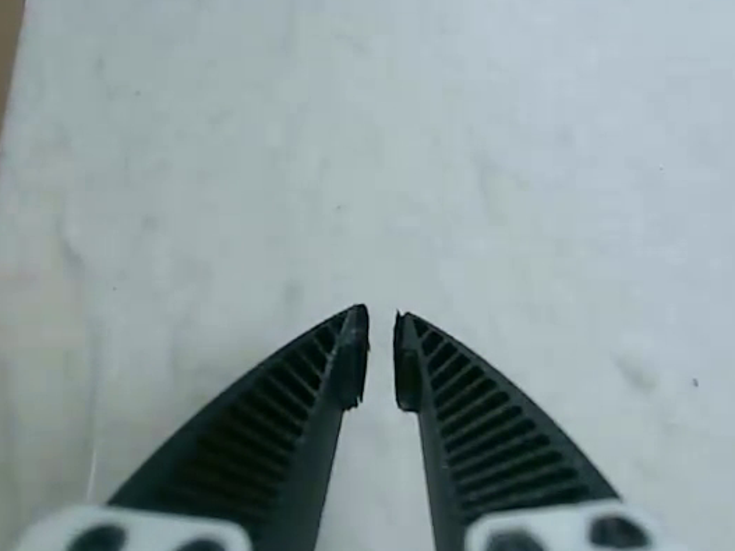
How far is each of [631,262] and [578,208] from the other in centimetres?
2.4

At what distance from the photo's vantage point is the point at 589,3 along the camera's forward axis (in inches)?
9.46

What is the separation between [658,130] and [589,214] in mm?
46

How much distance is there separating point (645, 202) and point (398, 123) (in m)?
0.086

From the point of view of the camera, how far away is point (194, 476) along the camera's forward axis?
9.1 cm

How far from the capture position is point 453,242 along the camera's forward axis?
0.192 metres

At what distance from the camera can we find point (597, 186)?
0.201 m

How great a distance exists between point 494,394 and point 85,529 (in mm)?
64

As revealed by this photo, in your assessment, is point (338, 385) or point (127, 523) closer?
point (127, 523)

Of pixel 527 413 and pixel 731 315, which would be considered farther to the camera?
pixel 731 315

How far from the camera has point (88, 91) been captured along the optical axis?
0.727ft

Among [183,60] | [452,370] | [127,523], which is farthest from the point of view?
[183,60]

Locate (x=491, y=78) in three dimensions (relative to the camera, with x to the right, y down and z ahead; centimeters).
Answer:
(4.5, -7.1, 22.3)

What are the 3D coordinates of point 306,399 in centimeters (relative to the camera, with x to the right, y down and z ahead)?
(-1.1, 2.2, 11.1)

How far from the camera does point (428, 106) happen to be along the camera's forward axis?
0.713ft

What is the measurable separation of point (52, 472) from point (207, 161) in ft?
0.328

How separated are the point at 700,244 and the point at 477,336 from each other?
0.259 feet

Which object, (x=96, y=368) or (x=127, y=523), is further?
(x=96, y=368)

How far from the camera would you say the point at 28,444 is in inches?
6.56

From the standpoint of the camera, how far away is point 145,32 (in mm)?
234

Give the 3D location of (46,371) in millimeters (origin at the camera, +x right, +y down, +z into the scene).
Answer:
(-85, 26, 175)

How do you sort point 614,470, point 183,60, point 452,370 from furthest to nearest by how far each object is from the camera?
1. point 183,60
2. point 614,470
3. point 452,370

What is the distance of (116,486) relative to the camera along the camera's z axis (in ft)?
0.531
